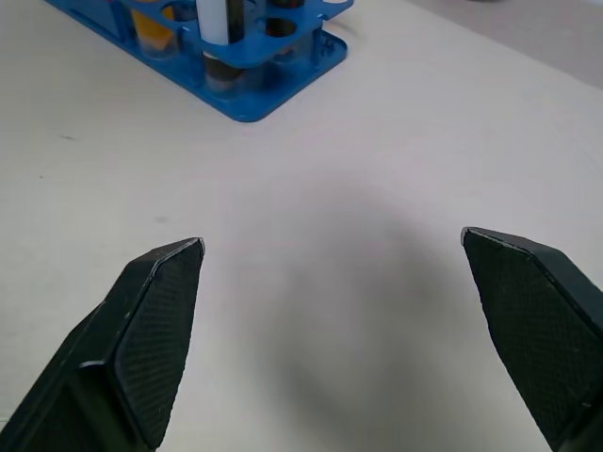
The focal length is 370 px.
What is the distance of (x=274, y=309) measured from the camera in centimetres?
15.9

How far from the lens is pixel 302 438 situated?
0.427ft

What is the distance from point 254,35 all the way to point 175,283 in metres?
0.20

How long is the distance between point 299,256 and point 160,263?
0.11 m

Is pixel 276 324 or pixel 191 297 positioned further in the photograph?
pixel 276 324

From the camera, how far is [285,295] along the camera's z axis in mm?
164

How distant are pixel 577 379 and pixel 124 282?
0.08 m

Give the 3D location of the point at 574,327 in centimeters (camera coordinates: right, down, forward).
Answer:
(4.7, 1.7, 6.2)

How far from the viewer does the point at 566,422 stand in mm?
64

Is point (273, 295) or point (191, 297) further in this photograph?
point (273, 295)

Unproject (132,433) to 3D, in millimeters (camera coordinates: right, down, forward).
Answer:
(-28, 36, 63)

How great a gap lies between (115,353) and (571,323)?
0.07 metres

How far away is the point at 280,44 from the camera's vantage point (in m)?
0.23

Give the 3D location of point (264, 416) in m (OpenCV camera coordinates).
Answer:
(-0.012, 0.069, 0.132)

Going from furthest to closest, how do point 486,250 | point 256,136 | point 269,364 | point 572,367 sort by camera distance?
point 256,136 → point 269,364 → point 486,250 → point 572,367

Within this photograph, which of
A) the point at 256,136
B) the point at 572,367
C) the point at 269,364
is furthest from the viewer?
the point at 256,136

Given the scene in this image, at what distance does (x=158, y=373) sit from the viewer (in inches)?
2.74

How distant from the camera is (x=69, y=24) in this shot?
0.30 m

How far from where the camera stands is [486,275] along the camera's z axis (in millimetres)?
90

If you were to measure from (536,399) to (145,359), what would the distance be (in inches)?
2.92

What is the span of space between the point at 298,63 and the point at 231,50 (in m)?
0.08

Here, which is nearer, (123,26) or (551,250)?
(551,250)

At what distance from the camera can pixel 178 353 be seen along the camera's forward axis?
80 mm
